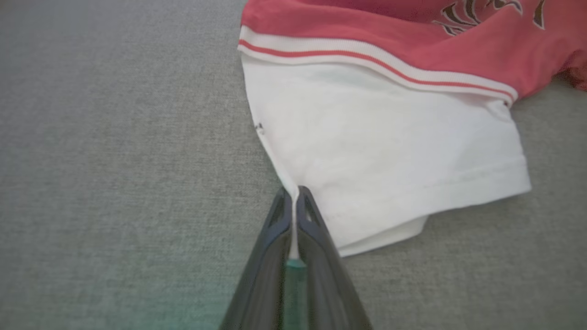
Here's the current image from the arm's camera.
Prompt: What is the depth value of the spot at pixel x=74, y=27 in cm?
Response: 16.1 centimeters

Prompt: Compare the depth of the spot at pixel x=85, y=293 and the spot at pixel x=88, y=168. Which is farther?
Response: the spot at pixel x=88, y=168

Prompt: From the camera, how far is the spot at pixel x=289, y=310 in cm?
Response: 8.3 centimeters

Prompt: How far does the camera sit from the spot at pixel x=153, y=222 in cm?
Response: 9.1 centimeters

